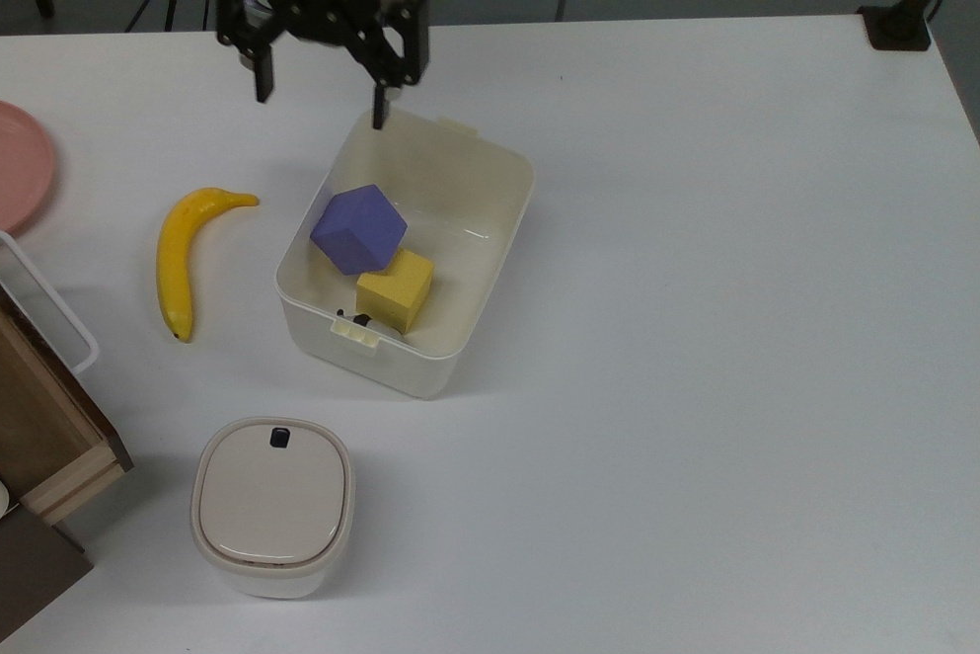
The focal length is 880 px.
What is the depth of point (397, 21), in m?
0.577
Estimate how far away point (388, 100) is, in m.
0.629
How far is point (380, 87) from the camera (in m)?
0.620
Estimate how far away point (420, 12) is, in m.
0.580
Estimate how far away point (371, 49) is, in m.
0.598
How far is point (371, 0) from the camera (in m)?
0.571
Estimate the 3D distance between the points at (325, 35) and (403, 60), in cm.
5.6
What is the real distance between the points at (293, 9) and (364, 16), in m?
0.047
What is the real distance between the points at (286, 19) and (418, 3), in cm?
8.9
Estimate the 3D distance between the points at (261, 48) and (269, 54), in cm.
2.5
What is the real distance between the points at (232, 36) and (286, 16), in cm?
5.4
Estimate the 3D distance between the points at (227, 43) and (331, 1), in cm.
9.2
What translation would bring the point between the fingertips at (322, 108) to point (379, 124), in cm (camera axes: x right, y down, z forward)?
4.3, 1.7, -1.8
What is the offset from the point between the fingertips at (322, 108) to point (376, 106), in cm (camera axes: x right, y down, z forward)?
4.0, 0.7, -3.0
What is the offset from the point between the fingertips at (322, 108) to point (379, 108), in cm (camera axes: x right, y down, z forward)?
4.3, 0.8, -2.9
